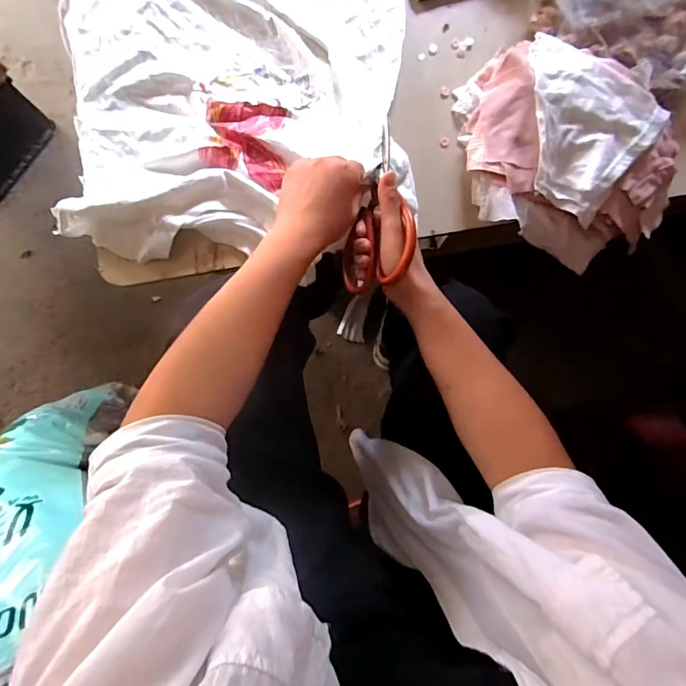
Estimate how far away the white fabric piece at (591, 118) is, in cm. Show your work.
Edges: (531, 41), (654, 143)
True size: about 19.7 cm
Size in pixels = sqrt((654 - 531)^2 + (143 - 41)^2) = 160 px
Focal length: about 430 px
Distance from the camera = focal length * true size / size in pixels = 430 * 19.7 / 160 = 52.9 cm
